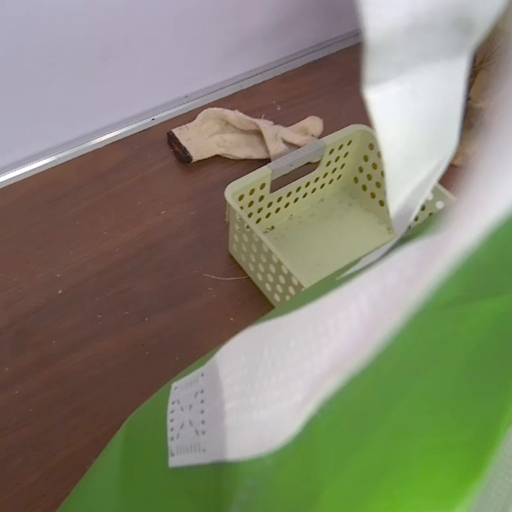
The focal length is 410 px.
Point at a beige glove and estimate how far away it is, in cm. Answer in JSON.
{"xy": [225, 133], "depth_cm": 57.4}
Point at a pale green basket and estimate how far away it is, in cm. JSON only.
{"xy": [303, 228], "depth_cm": 51.2}
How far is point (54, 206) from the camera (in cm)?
50.4
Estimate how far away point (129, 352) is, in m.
0.416
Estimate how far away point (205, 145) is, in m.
0.560
